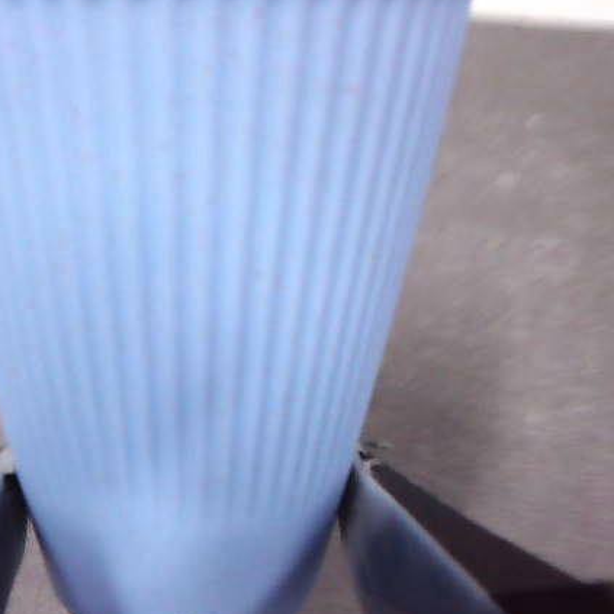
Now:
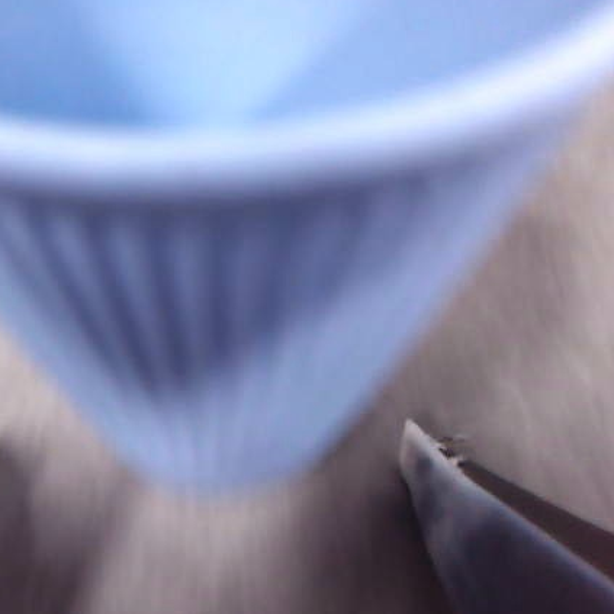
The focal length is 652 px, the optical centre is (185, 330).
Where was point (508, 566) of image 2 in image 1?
on the gripper
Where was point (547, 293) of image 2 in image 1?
[444, 428]
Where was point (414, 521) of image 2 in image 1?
on the gripper
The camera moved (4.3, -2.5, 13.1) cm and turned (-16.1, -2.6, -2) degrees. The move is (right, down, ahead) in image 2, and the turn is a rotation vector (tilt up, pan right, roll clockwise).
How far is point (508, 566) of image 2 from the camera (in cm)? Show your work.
In image 1: it moves with the camera, so can't triangulate
Estimated depth ≈ 8.4 cm
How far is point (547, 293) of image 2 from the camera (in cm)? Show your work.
In image 1: (444, 428)
Lens distortion: small
Corrected for the turn = (444, 428) rotated by (16.1, 2.6, 2) degrees = (477, 253)
Parallax in x = 477 − 547 = -70 px
Pixels from centre = 477 − 185 = 292 px
Depth = (focal length × move right − pixels from centre × move ahead) ÷ parallax = (652 × 4.3 − 292 × 13.1) ÷ (-70) = (2803.6 − 3825.2) ÷ (-70) = -1021.6 ÷ (-70) = 14.6 cm
